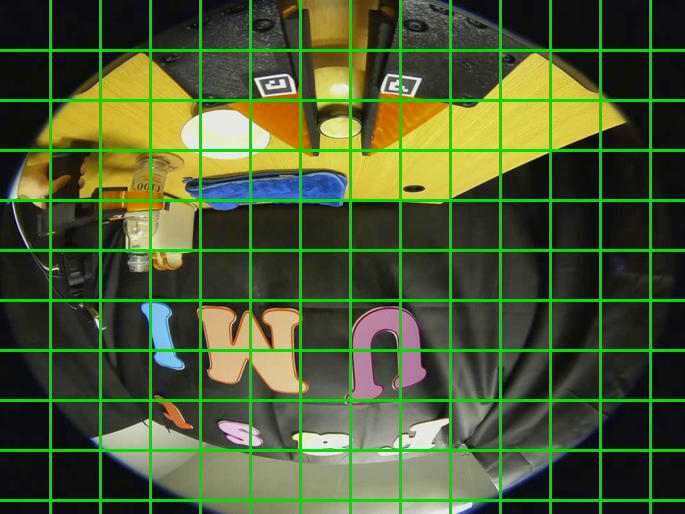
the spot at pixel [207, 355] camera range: 0.591 metres
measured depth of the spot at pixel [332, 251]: 0.616 metres
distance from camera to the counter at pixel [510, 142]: 0.215 metres
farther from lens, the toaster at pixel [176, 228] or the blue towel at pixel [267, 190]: the toaster
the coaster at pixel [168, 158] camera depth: 0.247 metres
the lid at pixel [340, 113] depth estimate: 0.098 metres
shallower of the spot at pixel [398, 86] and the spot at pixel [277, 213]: the spot at pixel [398, 86]
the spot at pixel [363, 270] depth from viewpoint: 0.617 metres
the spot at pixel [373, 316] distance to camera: 0.578 metres
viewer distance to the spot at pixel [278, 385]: 0.589 metres
